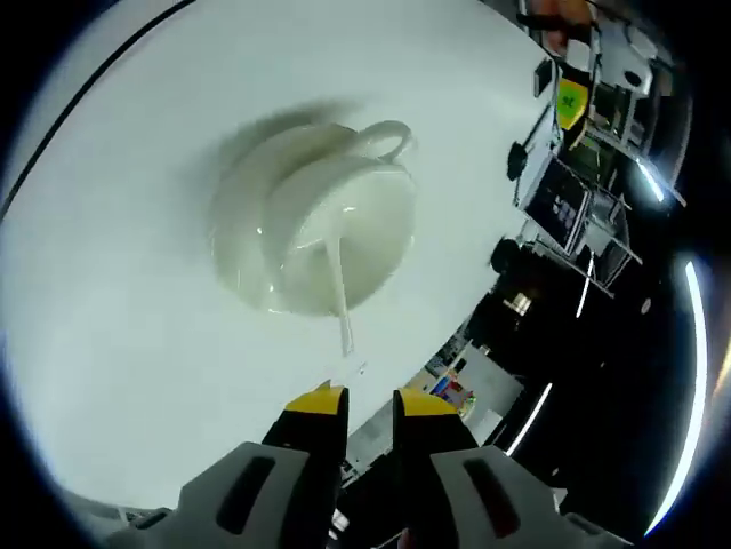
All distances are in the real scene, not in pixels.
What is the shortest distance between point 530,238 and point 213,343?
4.635ft

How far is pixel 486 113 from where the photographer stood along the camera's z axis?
0.874 ft

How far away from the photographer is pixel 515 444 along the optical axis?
98.88 inches

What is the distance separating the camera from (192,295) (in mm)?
140

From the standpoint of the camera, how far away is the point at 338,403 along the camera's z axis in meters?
0.09

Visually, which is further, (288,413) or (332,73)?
(332,73)

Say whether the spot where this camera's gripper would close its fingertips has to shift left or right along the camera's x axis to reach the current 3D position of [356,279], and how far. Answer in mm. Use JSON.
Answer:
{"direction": "left", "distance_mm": 21}

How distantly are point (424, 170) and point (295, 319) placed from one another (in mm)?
216

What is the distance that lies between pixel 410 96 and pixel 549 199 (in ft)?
2.44

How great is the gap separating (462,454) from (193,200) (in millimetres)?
176

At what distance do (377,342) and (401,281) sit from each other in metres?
0.14

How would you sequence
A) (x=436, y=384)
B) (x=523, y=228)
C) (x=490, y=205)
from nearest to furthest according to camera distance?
1. (x=490, y=205)
2. (x=523, y=228)
3. (x=436, y=384)

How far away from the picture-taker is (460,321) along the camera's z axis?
108.9cm

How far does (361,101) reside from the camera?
5.76 inches

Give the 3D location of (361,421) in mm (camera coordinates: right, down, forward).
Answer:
(-33, 570, 822)

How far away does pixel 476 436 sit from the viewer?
3.10m

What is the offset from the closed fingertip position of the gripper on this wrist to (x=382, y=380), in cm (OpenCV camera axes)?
(2.3, 23.8, 50.7)

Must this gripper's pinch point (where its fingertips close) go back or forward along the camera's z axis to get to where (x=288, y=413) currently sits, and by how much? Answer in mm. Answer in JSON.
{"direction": "back", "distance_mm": 48}

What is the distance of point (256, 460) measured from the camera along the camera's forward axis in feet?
0.15

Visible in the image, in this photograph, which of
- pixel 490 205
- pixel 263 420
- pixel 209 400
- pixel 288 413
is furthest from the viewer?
pixel 490 205

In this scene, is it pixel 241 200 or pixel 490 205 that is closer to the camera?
pixel 241 200

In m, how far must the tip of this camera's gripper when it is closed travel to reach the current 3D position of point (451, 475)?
0.08

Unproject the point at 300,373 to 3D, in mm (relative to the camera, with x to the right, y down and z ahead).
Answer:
(-96, 135, 306)

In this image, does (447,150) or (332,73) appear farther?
(447,150)

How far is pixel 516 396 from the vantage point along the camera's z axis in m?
4.37

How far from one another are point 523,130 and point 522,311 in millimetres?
5426

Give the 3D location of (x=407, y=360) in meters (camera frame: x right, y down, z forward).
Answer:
(0.117, 0.267, 0.721)
